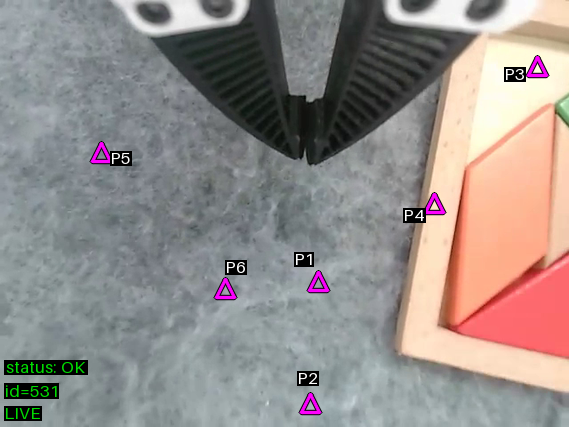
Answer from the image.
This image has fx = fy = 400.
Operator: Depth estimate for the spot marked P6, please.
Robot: About 13.4 cm
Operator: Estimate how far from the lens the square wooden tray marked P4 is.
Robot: About 12.5 cm
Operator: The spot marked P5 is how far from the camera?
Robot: About 14.1 cm
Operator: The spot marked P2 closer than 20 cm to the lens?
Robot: Yep
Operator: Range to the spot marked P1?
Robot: About 13.4 cm
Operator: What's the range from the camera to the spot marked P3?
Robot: About 13.7 cm
